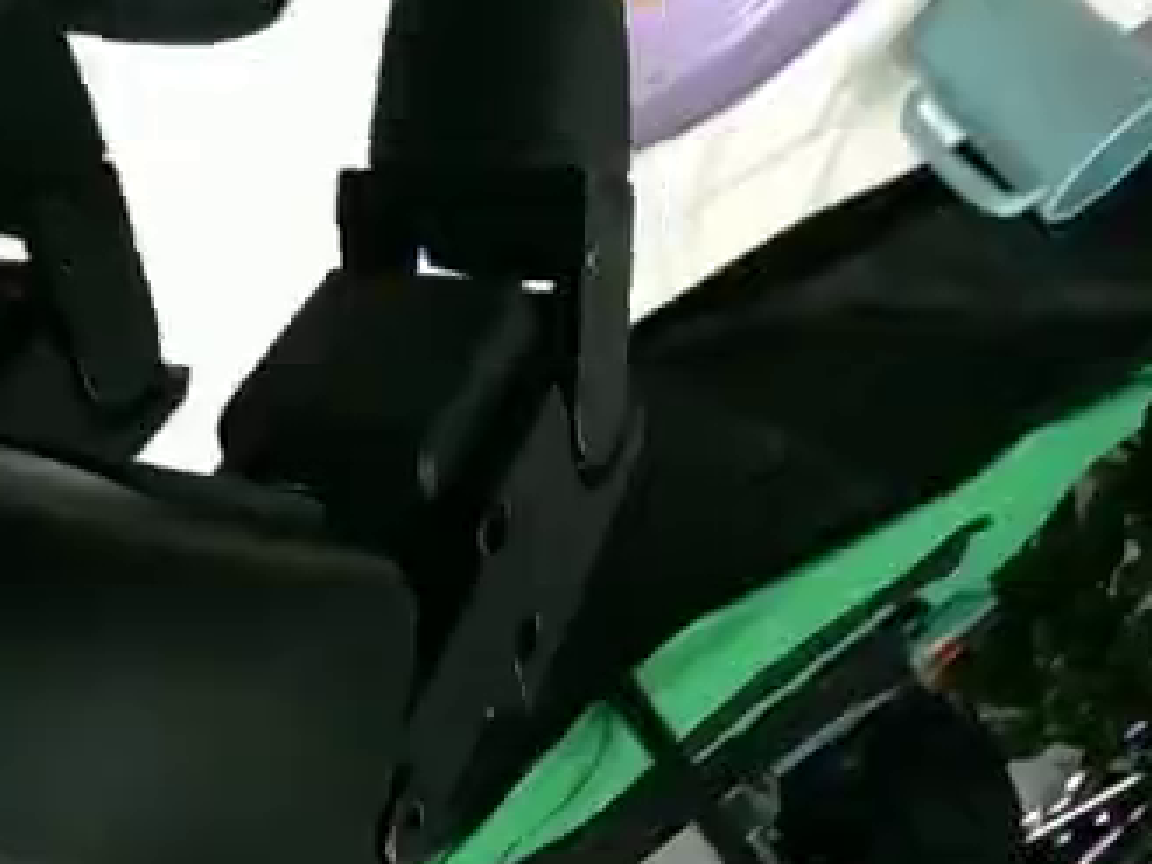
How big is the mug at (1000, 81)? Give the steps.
True size ≈ 11.7 cm
Endpoints: (918, 22), (1127, 174)
Apparent size = √((1127 - 918)² + (174 - 22)²) = 258 px
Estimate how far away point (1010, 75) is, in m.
0.569
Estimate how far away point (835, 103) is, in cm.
59.9
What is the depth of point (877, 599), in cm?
116.1
